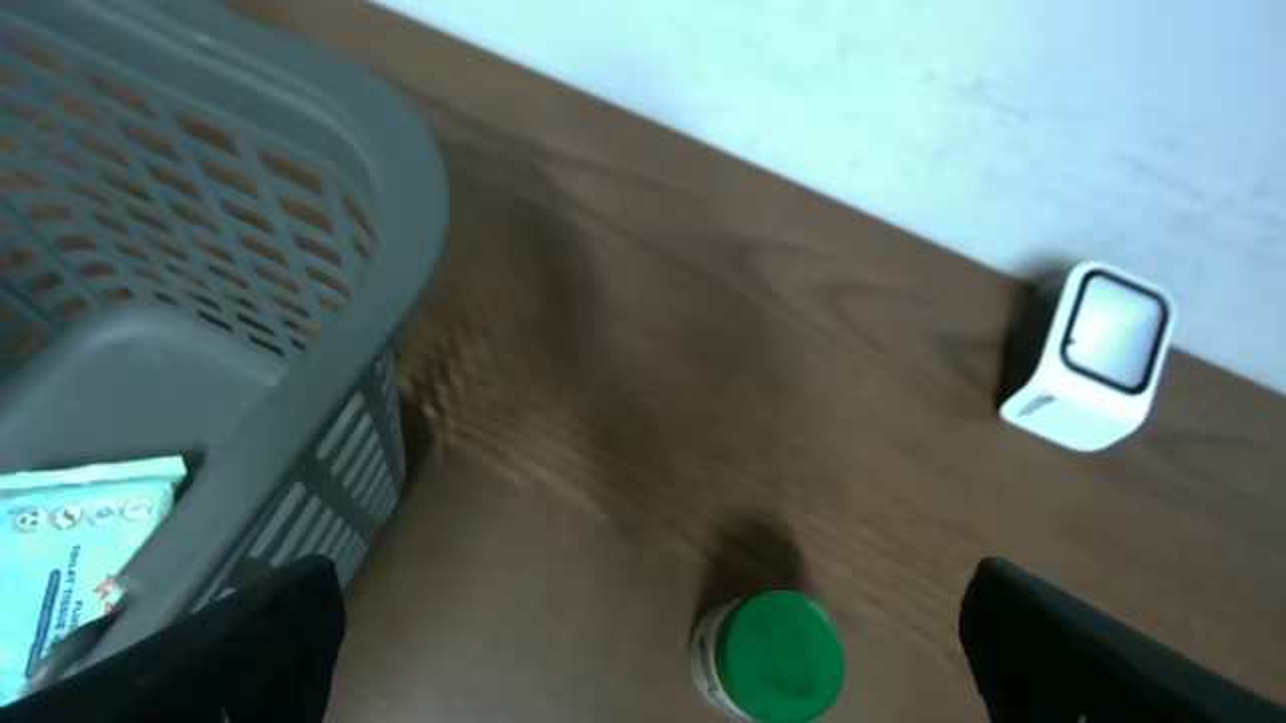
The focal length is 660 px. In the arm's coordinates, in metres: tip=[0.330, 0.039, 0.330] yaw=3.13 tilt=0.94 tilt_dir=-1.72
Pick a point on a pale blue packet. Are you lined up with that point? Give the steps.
Pale blue packet: pixel (91, 533)
Where the gripper would land if lowered vertically: (536, 666)
Error right in the picture ≈ -0.238 m
Error up in the picture ≈ 0.057 m
Picture right, in the arm's axes = (cos(yaw), sin(yaw)) = (cos(3.13), sin(3.13)) = (-1.000, 0.012)
Picture up, in the arm's axes = (-sin(yaw), cos(yaw)) = (-0.012, -1.000)
Move = error right * picture right + error up * picture up = -0.238 * (-1.000, 0.012) + 0.057 * (-0.012, -1.000) = (0.237, -0.060) m
New position = tip + move = (0.330, 0.039) + (0.237, -0.060) = (0.567, -0.021) m
Length of the move = sqrt(0.237^2 + (-0.060)^2) = 0.244 m
Lined up (within 0.02 m)? 0.244 >= 0.02, so no
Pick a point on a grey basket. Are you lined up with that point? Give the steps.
Grey basket: pixel (222, 362)
Where the gripper would land if lowered vertically: (536, 666)
Error right in the picture ≈ -0.211 m
Error up in the picture ≈ 0.168 m
Picture right, in the arm's axes = (cos(yaw), sin(yaw)) = (cos(3.13), sin(3.13)) = (-1.000, 0.012)
Picture up, in the arm's axes = (-sin(yaw), cos(yaw)) = (-0.012, -1.000)
Move = error right * picture right + error up * picture up = -0.211 * (-1.000, 0.012) + 0.168 * (-0.012, -1.000) = (0.209, -0.171) m
New position = tip + move = (0.330, 0.039) + (0.209, -0.171) = (0.539, -0.132) m
Length of the move = sqrt(0.209^2 + (-0.171)^2) = 0.270 m
Lined up (within 0.02 m)? 0.270 >= 0.02, so no
